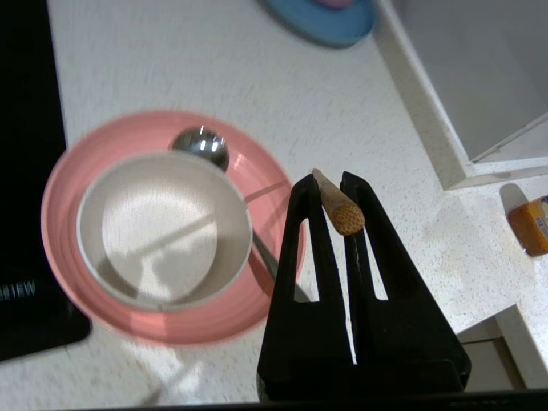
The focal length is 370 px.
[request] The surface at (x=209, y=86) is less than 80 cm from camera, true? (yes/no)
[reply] yes
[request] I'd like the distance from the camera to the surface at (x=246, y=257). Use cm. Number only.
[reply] 26.9
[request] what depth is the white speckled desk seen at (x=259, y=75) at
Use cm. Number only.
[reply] 43.1
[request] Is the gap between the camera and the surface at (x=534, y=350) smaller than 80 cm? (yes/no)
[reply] yes
